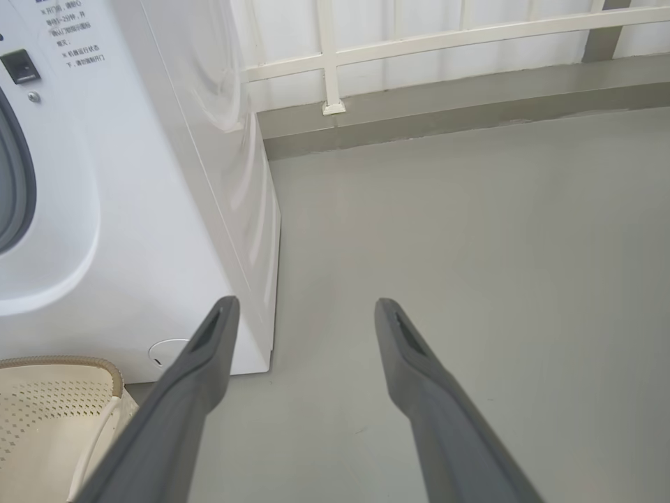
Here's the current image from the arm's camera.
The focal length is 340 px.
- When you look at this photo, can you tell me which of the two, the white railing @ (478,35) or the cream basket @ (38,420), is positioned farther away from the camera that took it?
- the white railing
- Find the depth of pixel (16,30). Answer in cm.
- 20.9 centimeters
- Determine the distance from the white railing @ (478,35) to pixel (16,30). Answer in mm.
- 1072 millimeters
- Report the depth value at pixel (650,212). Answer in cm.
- 68.3 centimeters
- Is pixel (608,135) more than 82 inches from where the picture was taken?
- no
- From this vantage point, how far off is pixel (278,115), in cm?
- 112.1 centimeters
